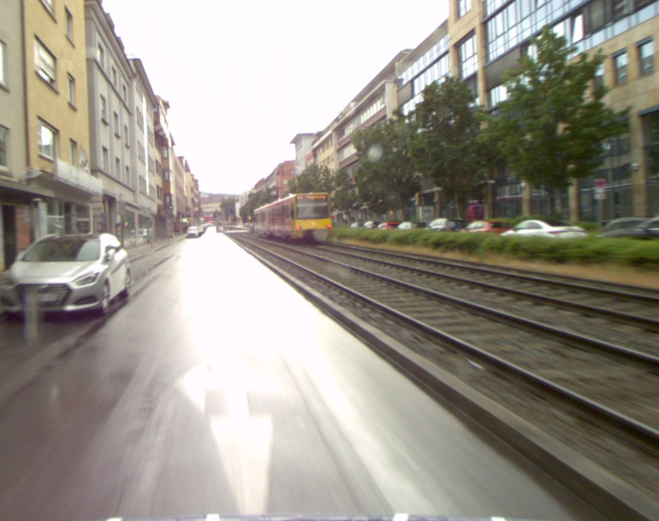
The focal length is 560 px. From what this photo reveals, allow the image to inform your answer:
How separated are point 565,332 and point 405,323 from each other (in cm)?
240

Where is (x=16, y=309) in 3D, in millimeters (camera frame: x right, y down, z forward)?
(-5080, 803, 8174)

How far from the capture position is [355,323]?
9496 mm

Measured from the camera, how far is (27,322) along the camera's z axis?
910 centimetres

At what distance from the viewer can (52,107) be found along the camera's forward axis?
19512 mm

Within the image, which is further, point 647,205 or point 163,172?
point 163,172

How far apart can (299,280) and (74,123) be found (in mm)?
13929

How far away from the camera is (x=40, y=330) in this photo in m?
8.47

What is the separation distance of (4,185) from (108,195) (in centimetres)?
1708

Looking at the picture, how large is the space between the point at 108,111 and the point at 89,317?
26034 millimetres

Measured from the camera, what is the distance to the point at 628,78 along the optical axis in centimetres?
3150

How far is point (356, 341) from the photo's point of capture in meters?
7.96

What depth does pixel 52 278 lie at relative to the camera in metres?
8.67

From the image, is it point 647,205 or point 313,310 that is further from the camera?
point 647,205

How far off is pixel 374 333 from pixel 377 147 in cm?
4484

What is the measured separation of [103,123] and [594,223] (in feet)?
90.9

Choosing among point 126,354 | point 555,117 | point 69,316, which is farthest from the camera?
point 555,117

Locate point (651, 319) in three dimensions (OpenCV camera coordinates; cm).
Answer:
(519, 97, 1085)

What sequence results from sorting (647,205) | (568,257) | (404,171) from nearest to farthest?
(568,257) < (647,205) < (404,171)

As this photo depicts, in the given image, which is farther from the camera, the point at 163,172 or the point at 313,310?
the point at 163,172

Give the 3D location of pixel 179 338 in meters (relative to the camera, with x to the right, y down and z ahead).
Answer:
(-2.34, 1.18, 8.20)

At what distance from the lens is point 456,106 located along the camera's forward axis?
129ft

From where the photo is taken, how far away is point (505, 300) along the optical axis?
12680 millimetres
